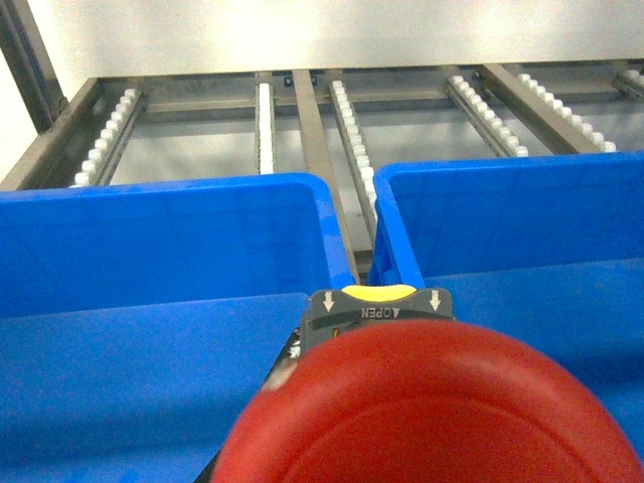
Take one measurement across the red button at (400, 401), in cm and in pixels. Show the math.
Real size ≈ 6.3 cm
Edge pixels: (252, 401), (598, 401)
Size in the image = 598 - 252 = 346 px
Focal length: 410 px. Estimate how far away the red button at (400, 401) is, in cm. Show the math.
Depth = focal length * real size / size in the image = 410 * 6.3 / 346 = 7.5 cm
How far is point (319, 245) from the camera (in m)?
0.34
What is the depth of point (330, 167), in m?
0.65
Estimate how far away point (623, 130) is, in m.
1.08
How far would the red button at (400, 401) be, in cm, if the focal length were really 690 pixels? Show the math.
Depth = focal length * real size / size in the image = 690 * 6.3 / 346 = 12.6 cm
